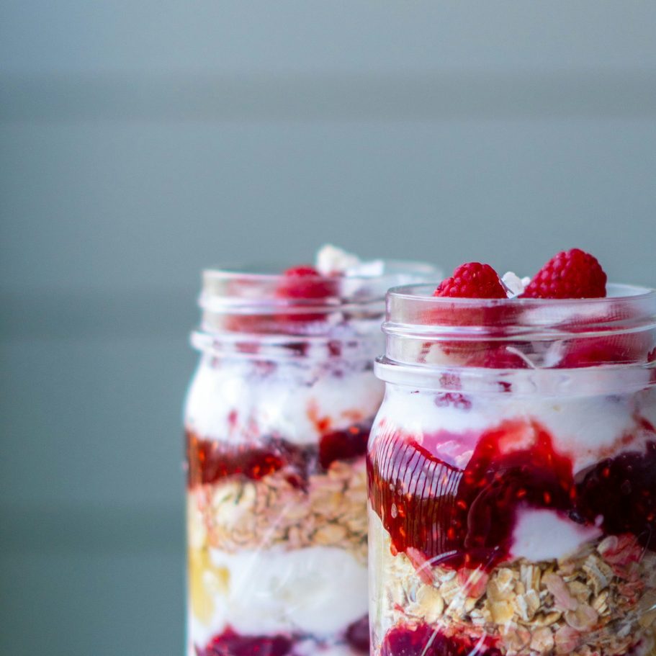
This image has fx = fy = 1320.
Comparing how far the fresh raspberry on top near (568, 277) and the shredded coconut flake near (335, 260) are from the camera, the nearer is the fresh raspberry on top.
